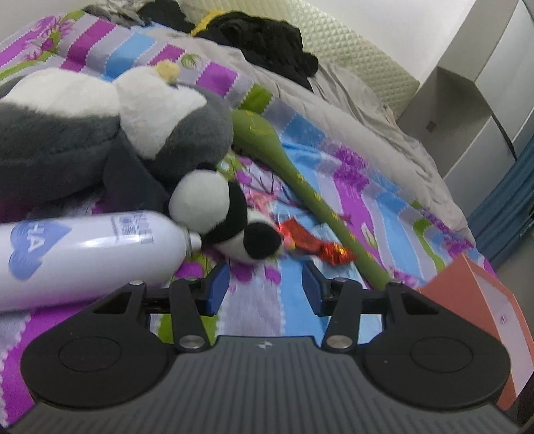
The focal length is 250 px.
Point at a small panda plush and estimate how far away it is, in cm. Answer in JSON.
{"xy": [208, 204], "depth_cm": 20.9}
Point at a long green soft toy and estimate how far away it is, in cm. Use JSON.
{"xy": [256, 139], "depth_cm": 38.1}
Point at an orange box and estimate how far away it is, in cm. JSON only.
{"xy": [464, 288], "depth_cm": 23.8}
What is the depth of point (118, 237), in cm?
14.5
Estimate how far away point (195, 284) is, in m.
0.10
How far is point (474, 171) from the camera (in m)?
1.52
